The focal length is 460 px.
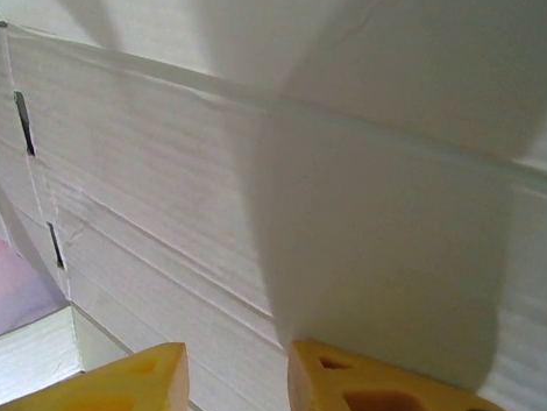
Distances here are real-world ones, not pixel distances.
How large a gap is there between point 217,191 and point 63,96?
52 mm

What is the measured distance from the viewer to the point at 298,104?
68 mm

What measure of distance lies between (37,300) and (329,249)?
16.5cm

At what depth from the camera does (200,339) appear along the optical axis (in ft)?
0.376

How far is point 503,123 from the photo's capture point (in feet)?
0.175

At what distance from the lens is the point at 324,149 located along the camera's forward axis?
69 mm

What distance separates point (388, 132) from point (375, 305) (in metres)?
0.029

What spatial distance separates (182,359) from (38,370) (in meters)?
0.131

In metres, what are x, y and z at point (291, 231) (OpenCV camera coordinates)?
(0.003, 0.004, 0.079)

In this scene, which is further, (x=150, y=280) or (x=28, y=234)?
(x=28, y=234)

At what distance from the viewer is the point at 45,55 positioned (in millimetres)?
104

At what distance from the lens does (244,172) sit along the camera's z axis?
8.0 centimetres

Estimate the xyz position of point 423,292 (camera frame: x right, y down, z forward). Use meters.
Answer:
(0.022, 0.013, 0.069)

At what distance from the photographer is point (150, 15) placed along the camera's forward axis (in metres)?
0.078

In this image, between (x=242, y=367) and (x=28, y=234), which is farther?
(x=28, y=234)

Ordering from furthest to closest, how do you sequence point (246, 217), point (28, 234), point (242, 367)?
point (28, 234)
point (242, 367)
point (246, 217)

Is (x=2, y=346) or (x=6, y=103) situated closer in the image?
(x=6, y=103)

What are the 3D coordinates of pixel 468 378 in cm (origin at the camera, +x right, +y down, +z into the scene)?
(2.9, 2.5, 7.0)

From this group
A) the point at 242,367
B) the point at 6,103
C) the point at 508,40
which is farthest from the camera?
the point at 6,103

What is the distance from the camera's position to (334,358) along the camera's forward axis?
0.083 meters

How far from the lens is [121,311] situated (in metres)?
0.138

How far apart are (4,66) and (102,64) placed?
5.0 centimetres

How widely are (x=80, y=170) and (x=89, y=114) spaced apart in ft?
0.067
